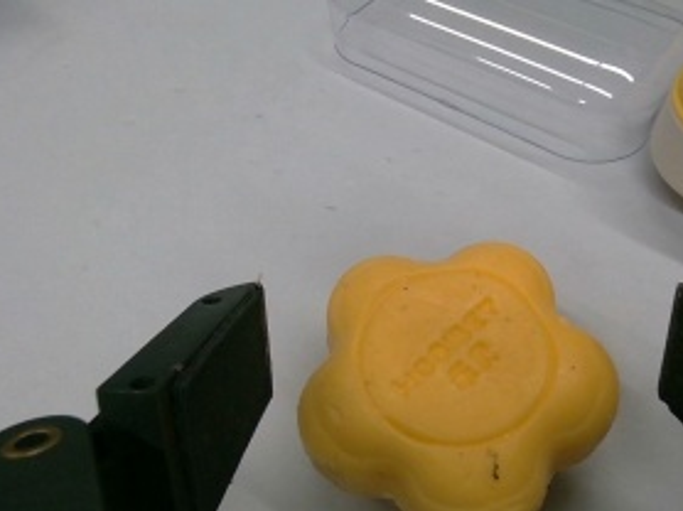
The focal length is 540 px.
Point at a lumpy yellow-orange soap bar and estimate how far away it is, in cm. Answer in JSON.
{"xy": [460, 394], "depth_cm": 9.9}
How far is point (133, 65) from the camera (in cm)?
21.0
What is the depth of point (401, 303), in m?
0.108
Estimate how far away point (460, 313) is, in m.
0.107
